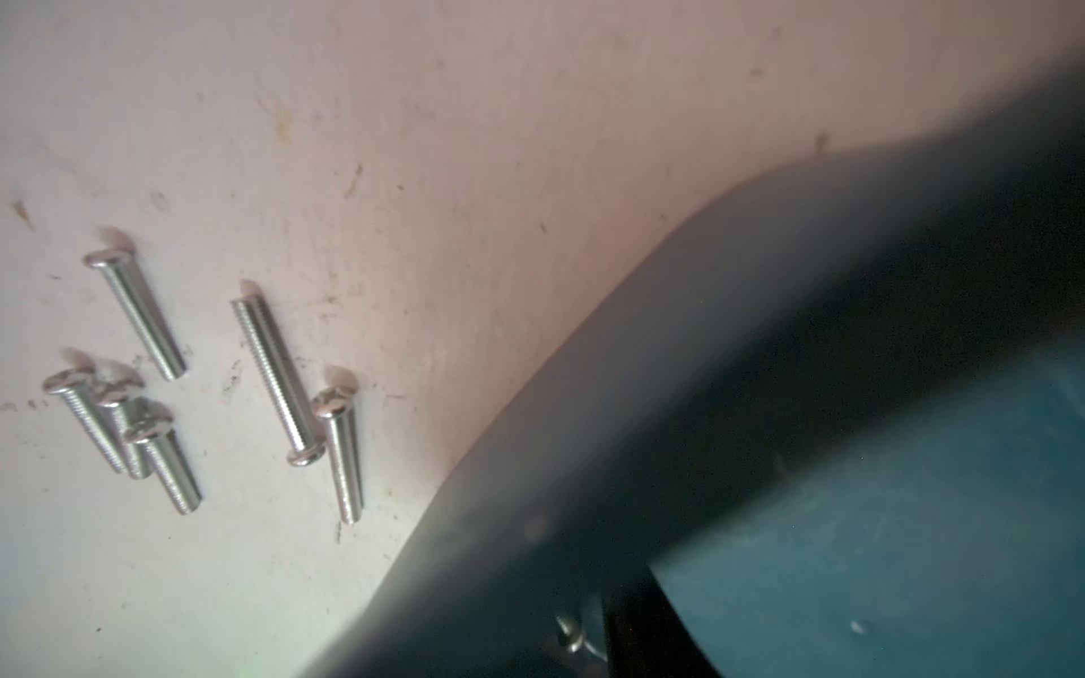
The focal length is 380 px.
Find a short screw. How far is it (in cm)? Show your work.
Location: (152, 434)
Edges: (139, 421), (200, 500)
Span in pixels = √((200 - 139)² + (500 - 421)²) = 100 px
True span ≈ 3.2 cm
Distance = focal length × true span / span in pixels = 380 × 3.2 / 100 = 12.2 cm
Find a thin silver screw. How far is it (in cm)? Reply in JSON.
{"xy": [114, 262], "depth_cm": 8.9}
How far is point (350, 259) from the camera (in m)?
0.085
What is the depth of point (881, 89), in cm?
6.0
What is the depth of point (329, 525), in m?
0.122
